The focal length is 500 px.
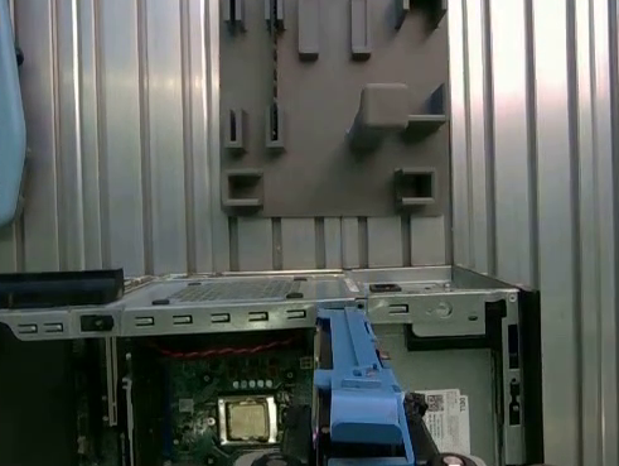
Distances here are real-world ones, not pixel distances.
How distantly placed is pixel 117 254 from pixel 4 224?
95 millimetres

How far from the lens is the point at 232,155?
0.45 metres

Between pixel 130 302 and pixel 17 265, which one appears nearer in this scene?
pixel 130 302

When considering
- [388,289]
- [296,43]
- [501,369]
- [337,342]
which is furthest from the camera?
[296,43]

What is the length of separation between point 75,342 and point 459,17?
0.46 meters

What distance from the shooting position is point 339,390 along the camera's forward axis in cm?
13.7

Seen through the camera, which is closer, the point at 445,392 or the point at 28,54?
the point at 445,392

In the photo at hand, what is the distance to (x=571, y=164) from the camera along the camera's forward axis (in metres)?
0.45

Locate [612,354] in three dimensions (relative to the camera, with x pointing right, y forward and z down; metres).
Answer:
(0.284, 0.456, 0.114)

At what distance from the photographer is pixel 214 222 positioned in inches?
18.03

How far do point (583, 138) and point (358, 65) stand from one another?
0.719ft

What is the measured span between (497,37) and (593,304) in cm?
26.4

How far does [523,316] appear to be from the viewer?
0.29 m

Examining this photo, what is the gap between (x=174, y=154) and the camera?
0.46 m

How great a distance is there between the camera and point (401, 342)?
30.3 centimetres

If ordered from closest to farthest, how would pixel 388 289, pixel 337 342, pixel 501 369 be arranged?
1. pixel 337 342
2. pixel 501 369
3. pixel 388 289

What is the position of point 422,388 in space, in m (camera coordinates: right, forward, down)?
(0.069, 0.303, 0.095)

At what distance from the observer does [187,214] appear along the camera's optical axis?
0.46 metres

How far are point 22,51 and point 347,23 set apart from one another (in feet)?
0.98

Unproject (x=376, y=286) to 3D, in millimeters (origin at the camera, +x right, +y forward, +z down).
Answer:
(56, 415, 44)

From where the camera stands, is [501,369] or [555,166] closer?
[501,369]

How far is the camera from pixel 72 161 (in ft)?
1.51

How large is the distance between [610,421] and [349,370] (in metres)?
0.42
